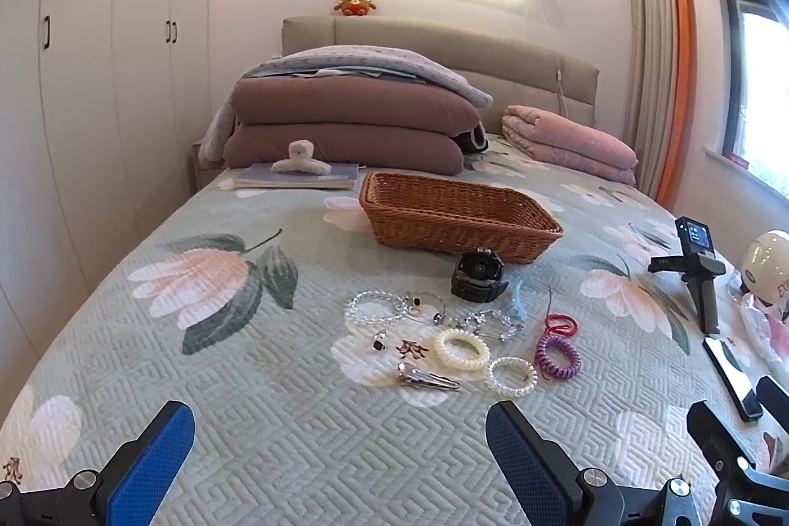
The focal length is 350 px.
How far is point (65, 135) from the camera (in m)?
0.800
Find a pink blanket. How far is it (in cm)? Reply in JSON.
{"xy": [542, 127], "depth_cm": 115.9}
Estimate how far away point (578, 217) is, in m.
0.669
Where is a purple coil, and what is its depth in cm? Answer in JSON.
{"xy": [551, 340], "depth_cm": 31.6}
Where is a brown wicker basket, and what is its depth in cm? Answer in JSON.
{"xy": [504, 213], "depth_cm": 55.2}
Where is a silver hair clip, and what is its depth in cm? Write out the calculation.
Position in the image: (407, 374)
Opposite edges: (396, 372), (451, 379)
Size in the image = sqrt((451 - 396)**2 + (379 - 372)**2) = 55 px
True size ~ 4.8 cm
Depth = focal length * true size / size in the image = 350 * 4.8 / 55 = 30.5 cm
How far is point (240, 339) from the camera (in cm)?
32.3
